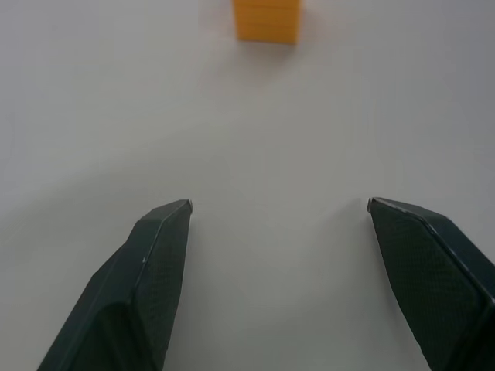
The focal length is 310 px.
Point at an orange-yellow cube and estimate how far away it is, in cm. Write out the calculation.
Pixel: (266, 20)
Edges: (234, 22), (299, 22)
Apparent size = 299 - 234 = 65 px
Actual size ≈ 3.1 cm
Distance = focal length * actual size / apparent size = 310 * 3.1 / 65 = 14.8 cm
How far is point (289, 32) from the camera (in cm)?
14.3
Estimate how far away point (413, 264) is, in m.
0.074
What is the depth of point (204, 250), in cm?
10.3
